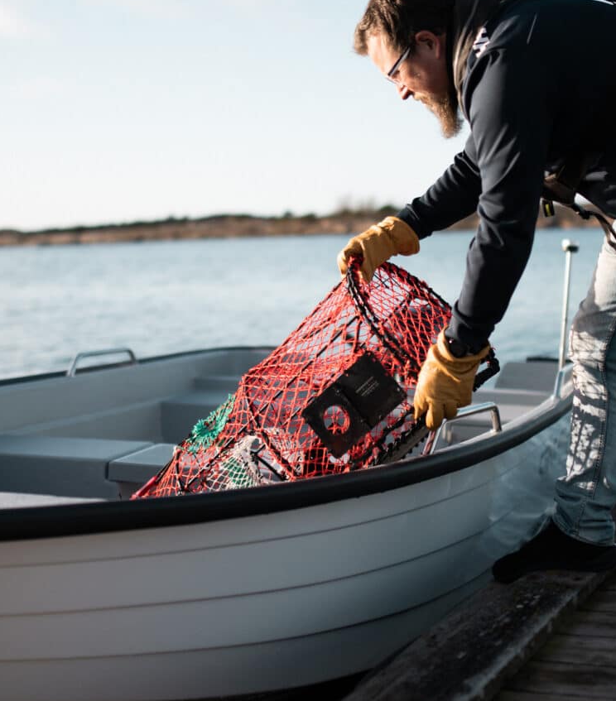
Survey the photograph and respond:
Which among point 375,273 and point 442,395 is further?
point 375,273

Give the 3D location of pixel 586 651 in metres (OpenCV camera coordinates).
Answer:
(0.83, 0.89, 2.78)

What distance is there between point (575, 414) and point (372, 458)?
0.72m

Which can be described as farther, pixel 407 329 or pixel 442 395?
pixel 407 329

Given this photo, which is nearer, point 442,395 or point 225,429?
point 442,395

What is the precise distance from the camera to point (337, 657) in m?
2.99

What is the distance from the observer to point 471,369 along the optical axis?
8.83ft

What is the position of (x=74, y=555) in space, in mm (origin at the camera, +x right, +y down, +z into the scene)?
(-613, 540, 2453)

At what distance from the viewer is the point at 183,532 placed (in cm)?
253

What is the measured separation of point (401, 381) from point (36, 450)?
6.35 ft

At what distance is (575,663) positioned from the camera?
2.71 m

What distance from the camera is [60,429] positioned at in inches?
199

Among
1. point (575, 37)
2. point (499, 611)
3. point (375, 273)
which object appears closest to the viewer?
point (575, 37)

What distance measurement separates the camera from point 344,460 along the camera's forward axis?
10.2 feet

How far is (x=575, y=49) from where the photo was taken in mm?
2457

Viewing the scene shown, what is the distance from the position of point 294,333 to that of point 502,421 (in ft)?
5.26

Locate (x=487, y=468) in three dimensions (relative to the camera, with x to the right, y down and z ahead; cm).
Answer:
(66, 43, 341)

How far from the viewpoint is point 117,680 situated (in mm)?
2609

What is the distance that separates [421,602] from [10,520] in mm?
1508

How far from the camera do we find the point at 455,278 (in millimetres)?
34410

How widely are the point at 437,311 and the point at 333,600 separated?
106cm

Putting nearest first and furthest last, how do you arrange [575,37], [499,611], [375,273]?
1. [575,37]
2. [499,611]
3. [375,273]

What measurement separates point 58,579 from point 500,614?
1.34 m
